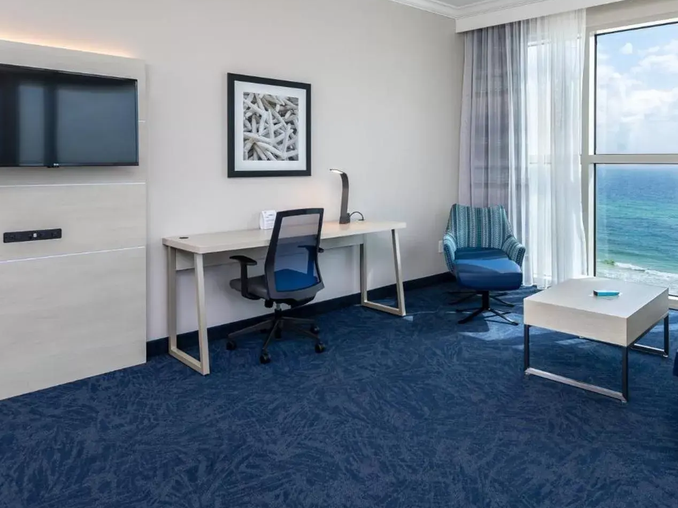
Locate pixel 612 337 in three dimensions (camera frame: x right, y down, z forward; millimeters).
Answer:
(1487, 456, 2999)

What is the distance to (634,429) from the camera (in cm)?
271

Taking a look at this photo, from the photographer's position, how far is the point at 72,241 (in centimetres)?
357

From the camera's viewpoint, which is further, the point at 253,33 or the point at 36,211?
the point at 253,33

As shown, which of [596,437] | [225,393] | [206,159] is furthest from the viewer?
[206,159]

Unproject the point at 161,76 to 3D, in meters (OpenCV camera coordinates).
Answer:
(-1.18, -1.19, 3.95)

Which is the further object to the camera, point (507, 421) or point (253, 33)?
point (253, 33)

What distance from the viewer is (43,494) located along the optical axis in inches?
95.7

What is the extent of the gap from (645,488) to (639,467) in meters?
0.17

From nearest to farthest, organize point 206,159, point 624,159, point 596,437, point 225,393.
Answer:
point 596,437
point 225,393
point 206,159
point 624,159

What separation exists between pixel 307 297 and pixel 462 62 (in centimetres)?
350

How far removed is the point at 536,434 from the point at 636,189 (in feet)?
10.8

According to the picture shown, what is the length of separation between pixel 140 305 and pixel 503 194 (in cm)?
360

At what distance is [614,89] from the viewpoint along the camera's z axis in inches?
205

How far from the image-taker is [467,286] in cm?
454

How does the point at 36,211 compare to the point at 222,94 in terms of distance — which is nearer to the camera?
the point at 36,211

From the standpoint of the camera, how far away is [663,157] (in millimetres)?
4716

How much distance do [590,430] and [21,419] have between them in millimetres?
2874

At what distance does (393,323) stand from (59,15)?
310 cm

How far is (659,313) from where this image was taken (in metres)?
3.44

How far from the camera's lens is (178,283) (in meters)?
4.13

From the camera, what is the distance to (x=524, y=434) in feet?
8.92

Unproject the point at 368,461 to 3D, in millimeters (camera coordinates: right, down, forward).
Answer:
(135, 918, 2562)
